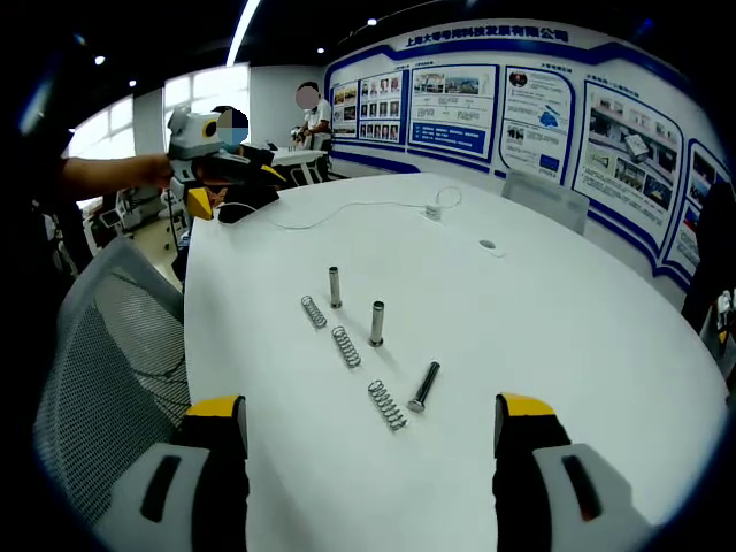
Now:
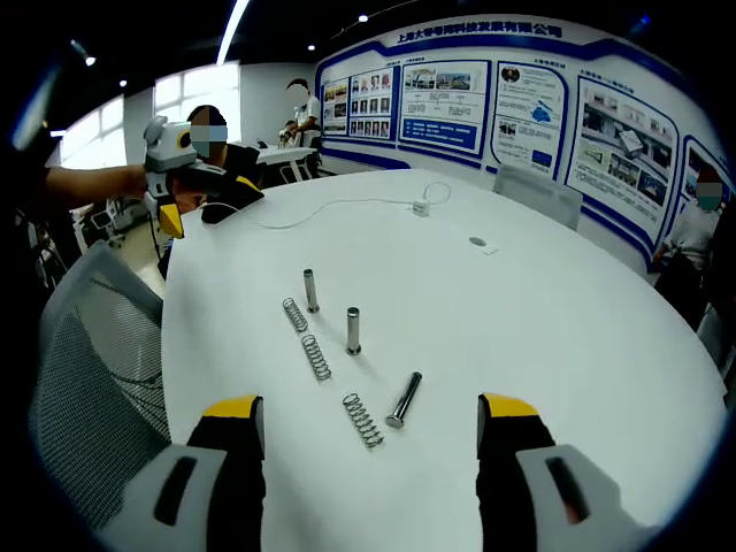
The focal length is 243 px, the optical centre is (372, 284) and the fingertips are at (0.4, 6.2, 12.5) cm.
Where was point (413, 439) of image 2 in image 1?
[432, 424]
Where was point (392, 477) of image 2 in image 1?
[414, 459]
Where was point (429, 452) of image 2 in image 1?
[447, 435]
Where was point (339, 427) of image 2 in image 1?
[364, 412]
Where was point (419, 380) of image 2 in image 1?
[437, 369]
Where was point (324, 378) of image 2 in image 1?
[355, 366]
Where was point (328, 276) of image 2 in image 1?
[348, 275]
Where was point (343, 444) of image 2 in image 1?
[366, 429]
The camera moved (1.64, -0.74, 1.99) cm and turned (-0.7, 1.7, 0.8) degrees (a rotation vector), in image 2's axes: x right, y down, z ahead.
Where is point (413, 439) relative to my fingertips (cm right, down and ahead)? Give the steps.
In image 1: (432, 424)
Lens distortion: too large to triangulate
Depth by eye ≈ 17.6 cm
Right of the camera ≈ 3.6 cm
Down from the camera ≈ 13.4 cm
From the fingertips = (right, down, depth) − fingertips = (3.6, 13.4, 17.6) − (0.4, 6.2, 12.5) = (3.2, 7.2, 5.1) cm
Between the fingers? no
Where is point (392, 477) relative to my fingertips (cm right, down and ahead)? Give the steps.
In image 1: (414, 459)
Lens distortion: too large to triangulate
Depth by eye ≈ 14.8 cm
Right of the camera ≈ 1.6 cm
Down from the camera ≈ 15.4 cm
From the fingertips = (right, down, depth) − fingertips = (1.6, 15.4, 14.8) − (0.4, 6.2, 12.5) = (1.2, 9.2, 2.3) cm
Between the fingers? no
